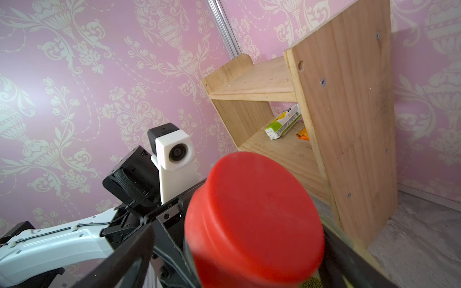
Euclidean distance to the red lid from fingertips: 4 centimetres
